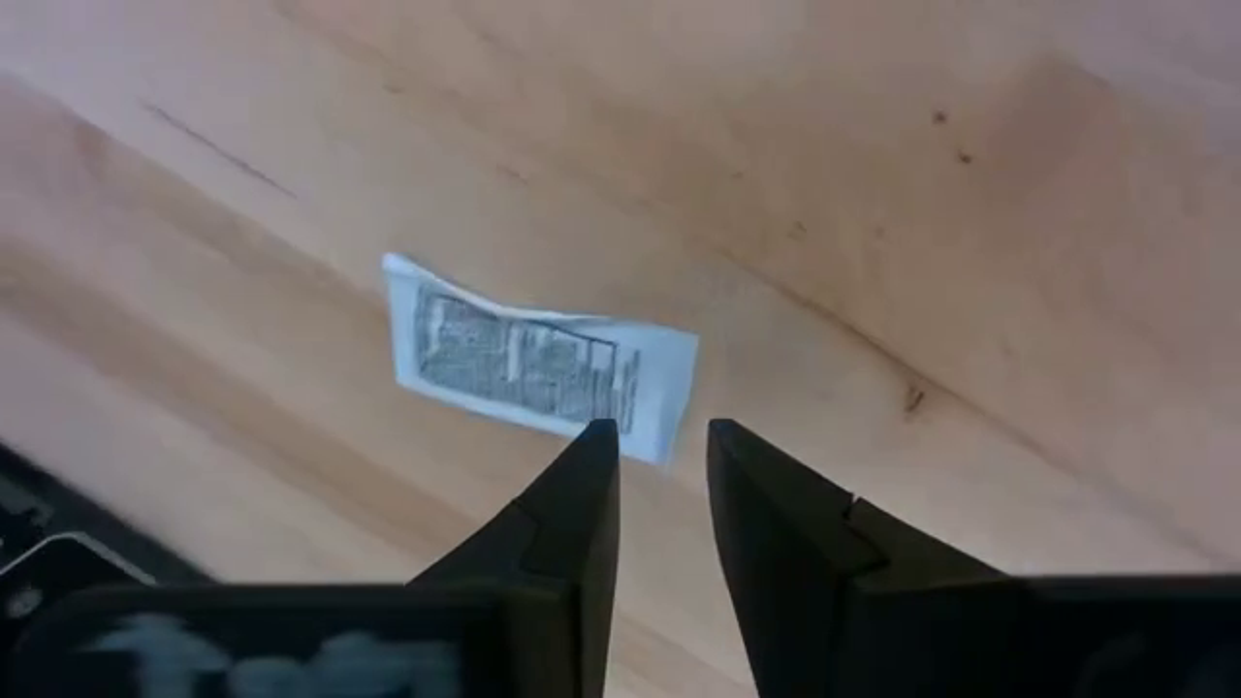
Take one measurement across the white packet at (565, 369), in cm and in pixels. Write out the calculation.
True size ≈ 6.3 cm
Endpoints: (393, 323), (686, 402)
Apparent size = √((686 - 393)² + (402 - 323)²) = 303 px
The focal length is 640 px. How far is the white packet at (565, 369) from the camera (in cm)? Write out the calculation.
Depth = focal length · true size / apparent size = 640 · 6.3 / 303 = 13.3 cm
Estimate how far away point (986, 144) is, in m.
0.085
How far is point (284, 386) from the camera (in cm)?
15.4
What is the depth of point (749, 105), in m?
0.091
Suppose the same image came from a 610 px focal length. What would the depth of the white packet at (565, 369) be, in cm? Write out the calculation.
Depth = focal length · true size / apparent size = 610 · 6.3 / 303 = 12.7 cm
